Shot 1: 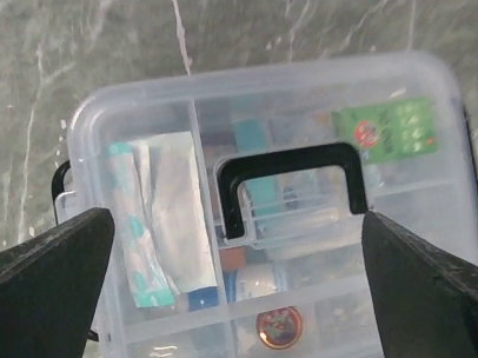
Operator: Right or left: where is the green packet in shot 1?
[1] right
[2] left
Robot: [1] right
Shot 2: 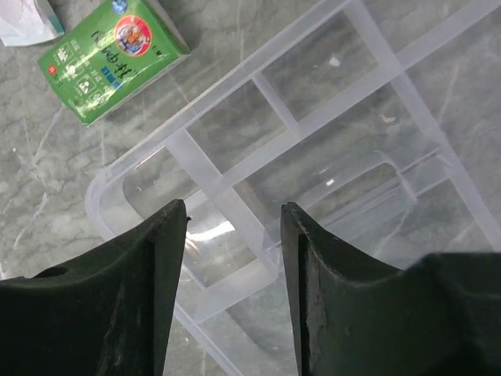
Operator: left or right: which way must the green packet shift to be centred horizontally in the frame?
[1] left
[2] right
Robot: [2] right
